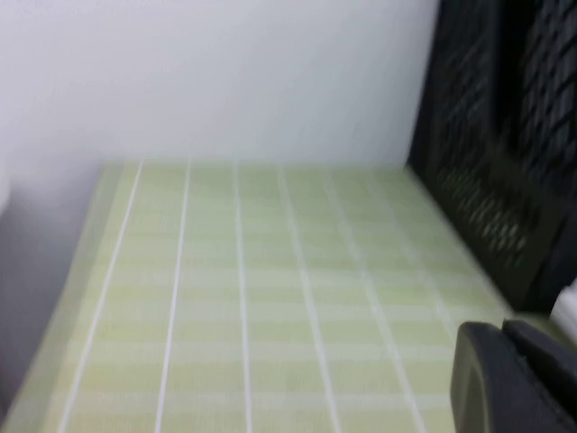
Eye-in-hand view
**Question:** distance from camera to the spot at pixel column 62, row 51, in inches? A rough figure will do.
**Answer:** 20

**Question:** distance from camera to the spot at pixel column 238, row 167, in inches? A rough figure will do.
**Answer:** 22

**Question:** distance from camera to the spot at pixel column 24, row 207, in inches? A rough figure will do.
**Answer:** 23

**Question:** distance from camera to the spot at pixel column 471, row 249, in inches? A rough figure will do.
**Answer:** 18

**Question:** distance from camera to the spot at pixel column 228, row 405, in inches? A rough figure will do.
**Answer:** 12

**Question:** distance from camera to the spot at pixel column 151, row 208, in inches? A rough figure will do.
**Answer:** 19

